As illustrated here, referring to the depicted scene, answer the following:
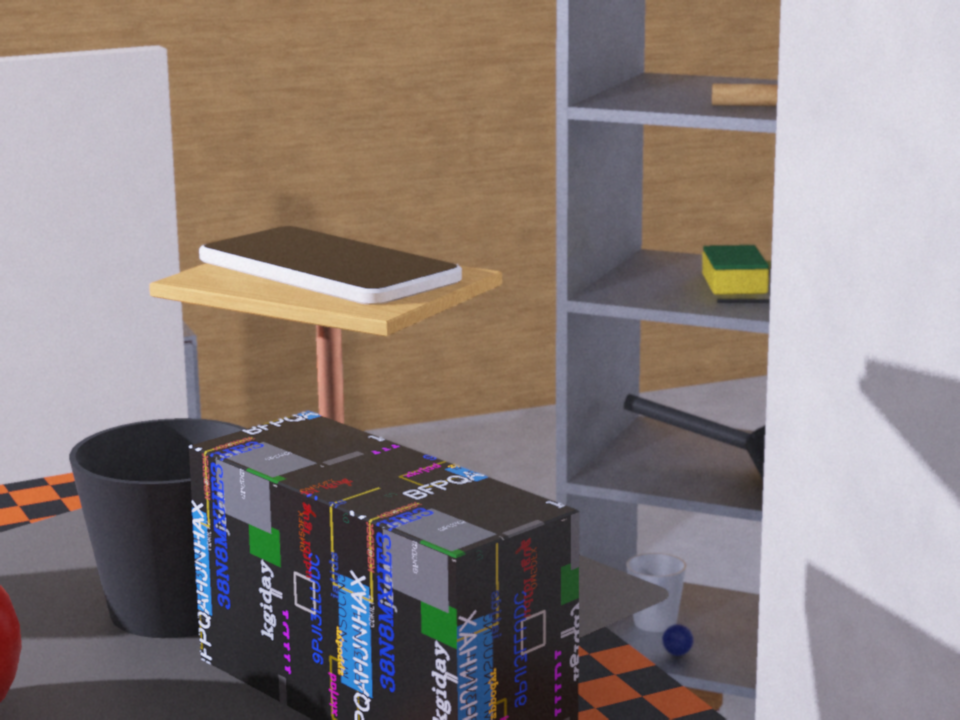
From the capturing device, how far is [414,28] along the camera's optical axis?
381.4cm

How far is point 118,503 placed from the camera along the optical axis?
0.871 metres

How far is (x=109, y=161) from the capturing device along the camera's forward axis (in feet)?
4.725

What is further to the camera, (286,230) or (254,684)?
(286,230)

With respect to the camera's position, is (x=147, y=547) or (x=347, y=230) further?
(x=347, y=230)

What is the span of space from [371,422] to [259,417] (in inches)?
9.50

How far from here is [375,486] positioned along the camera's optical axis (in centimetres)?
79.7

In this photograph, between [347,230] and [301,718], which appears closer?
[301,718]

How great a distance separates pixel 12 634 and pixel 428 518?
0.185 meters

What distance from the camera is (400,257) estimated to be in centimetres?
102.3

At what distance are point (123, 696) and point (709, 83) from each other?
1.684 m

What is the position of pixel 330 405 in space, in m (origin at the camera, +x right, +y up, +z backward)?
(-0.080, -0.024, -1.033)

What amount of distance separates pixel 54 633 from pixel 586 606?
25.2 centimetres

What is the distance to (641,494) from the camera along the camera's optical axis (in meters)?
2.349

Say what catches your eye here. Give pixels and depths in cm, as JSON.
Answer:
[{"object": "phone", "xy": [331, 264], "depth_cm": 101.0}, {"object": "cup", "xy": [144, 520], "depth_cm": 87.2}]

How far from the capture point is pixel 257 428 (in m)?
0.867

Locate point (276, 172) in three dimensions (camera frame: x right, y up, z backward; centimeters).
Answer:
(-39.8, 36.7, -379.1)

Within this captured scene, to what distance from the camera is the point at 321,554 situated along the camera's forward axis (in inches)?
31.13
